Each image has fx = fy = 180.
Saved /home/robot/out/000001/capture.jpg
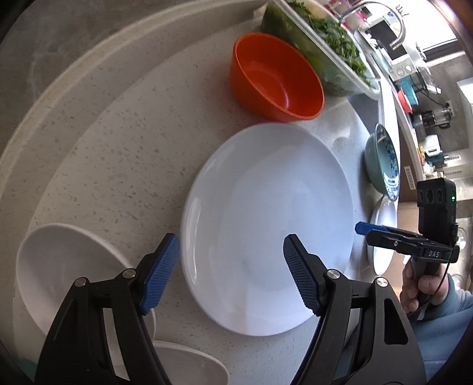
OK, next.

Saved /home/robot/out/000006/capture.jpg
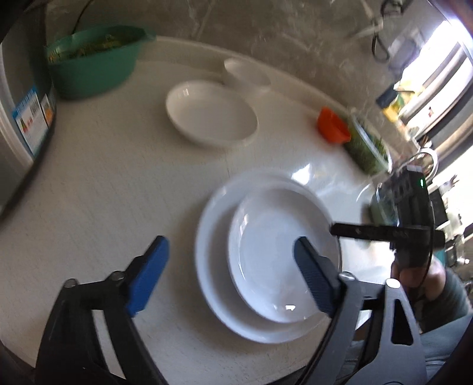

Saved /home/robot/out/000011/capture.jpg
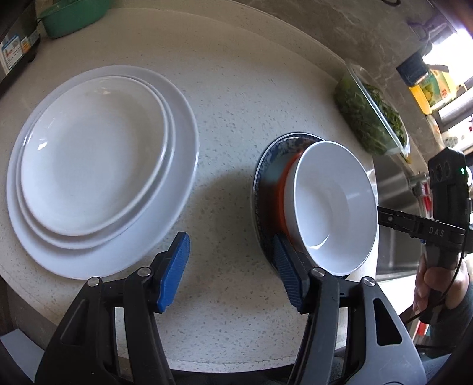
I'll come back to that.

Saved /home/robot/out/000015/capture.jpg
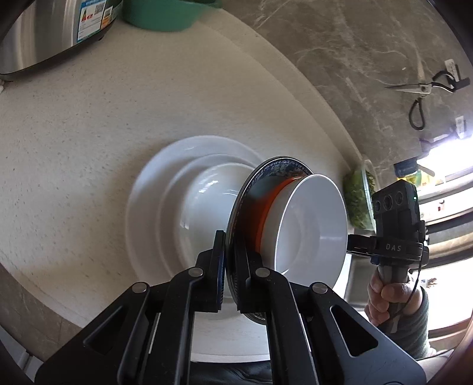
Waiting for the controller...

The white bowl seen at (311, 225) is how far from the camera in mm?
That's 171 mm.
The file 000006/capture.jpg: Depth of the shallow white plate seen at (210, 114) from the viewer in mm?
Its depth is about 285 mm.
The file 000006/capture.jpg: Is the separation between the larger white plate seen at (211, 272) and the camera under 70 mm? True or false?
False
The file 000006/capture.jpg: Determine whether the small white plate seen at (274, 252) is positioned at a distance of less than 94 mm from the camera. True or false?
False
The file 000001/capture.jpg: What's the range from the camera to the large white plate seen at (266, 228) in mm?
Roughly 165 mm.
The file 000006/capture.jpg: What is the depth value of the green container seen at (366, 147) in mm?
Maybe 397 mm.
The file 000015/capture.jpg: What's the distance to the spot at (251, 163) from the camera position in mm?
Depth: 238 mm.
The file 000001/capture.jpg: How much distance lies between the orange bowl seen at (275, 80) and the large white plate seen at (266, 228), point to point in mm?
The distance is about 174 mm.
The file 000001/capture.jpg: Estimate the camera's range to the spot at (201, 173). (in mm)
Somewhere near 136 mm.
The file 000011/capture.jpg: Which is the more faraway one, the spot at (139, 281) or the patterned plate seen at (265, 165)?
The patterned plate seen at (265, 165) is further.
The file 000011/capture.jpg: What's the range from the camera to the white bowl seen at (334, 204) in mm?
I'd estimate 192 mm.
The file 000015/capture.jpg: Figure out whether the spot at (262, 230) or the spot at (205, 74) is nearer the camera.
The spot at (262, 230).
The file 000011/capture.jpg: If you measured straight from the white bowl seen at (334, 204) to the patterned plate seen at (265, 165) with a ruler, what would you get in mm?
My estimate is 106 mm.
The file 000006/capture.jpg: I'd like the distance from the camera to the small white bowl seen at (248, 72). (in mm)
Looks like 399 mm.
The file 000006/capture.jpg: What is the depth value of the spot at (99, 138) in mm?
Depth: 191 mm.
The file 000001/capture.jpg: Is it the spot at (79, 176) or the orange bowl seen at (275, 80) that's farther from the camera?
The orange bowl seen at (275, 80) is further away.
